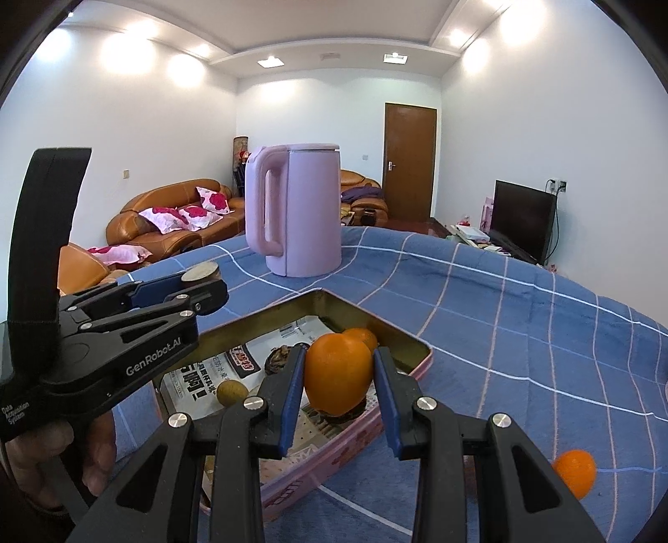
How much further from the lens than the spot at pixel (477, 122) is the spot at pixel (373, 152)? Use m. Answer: Around 1.65 m, I think.
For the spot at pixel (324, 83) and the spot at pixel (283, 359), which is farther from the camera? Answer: The spot at pixel (324, 83) is more distant.
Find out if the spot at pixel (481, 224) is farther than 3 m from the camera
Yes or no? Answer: no
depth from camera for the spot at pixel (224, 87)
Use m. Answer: Roughly 3.02 m.
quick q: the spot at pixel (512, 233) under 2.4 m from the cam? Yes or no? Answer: yes
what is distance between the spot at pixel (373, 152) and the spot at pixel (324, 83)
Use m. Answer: Best guess: 1.52 m.
